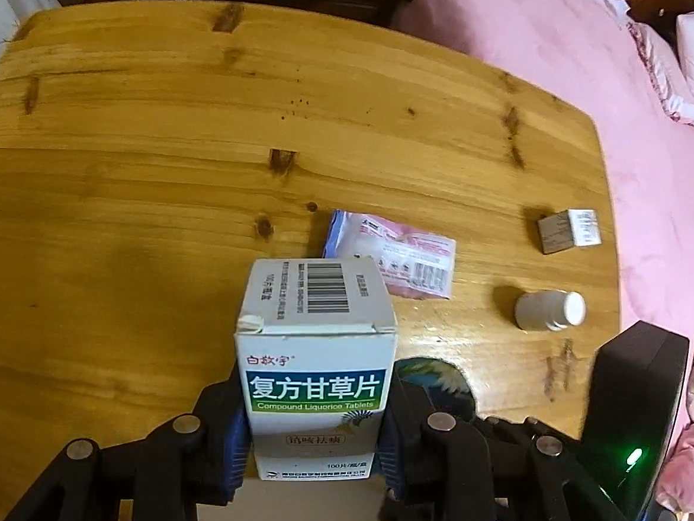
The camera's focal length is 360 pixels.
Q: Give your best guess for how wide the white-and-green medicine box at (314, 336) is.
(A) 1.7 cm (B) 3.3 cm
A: B
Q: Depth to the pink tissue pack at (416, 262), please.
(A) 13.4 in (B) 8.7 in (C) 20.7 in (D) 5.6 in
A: B
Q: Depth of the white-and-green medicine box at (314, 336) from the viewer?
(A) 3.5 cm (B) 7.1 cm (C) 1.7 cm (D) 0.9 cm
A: B
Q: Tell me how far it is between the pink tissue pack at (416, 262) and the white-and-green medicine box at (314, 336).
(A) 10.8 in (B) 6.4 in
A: B
